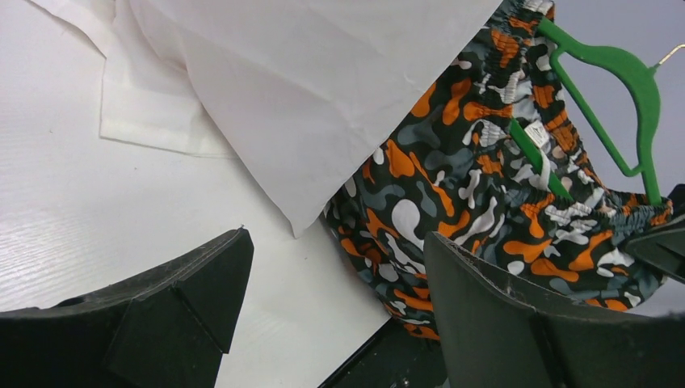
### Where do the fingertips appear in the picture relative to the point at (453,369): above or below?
above

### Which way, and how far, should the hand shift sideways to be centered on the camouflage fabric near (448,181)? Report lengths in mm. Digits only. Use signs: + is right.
102

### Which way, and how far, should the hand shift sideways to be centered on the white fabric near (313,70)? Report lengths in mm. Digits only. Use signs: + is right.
-23

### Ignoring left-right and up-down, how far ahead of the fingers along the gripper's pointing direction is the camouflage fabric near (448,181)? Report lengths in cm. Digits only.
14.7

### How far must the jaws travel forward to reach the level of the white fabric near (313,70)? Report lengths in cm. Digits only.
16.1

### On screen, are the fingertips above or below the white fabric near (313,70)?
below

